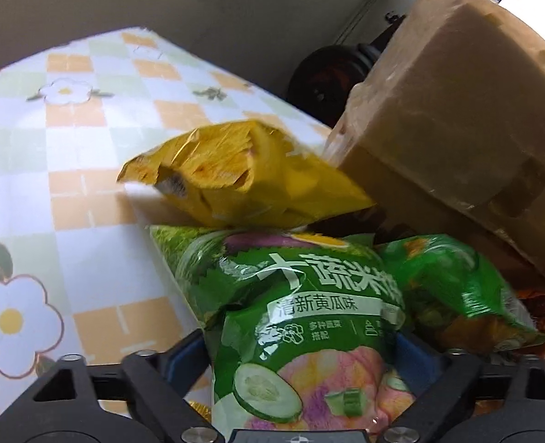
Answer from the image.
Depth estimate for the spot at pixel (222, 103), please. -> 0.341 m
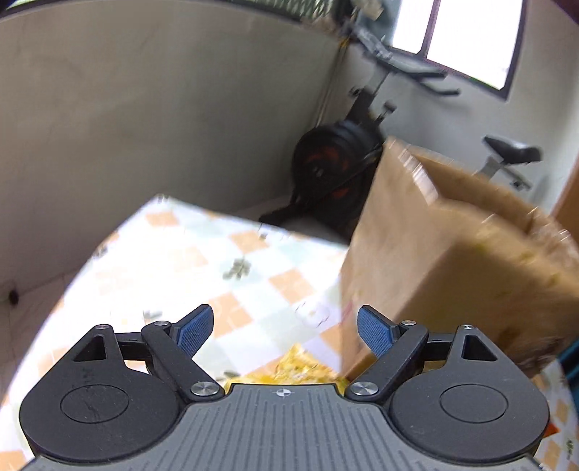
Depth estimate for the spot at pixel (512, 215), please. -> 0.286 m
